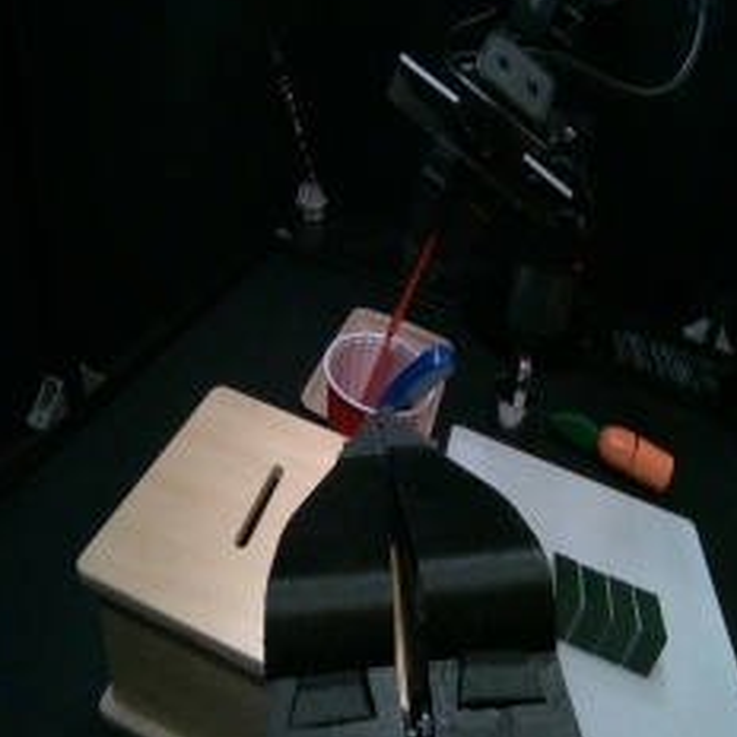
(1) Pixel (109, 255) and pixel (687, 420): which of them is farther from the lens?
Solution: pixel (687, 420)
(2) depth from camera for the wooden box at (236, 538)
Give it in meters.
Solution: 0.286
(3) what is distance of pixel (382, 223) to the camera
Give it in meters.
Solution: 1.002
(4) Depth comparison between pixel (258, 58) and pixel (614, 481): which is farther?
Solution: pixel (258, 58)
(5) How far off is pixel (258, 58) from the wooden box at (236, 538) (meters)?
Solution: 0.590
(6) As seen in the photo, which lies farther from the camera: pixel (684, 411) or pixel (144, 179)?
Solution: pixel (684, 411)
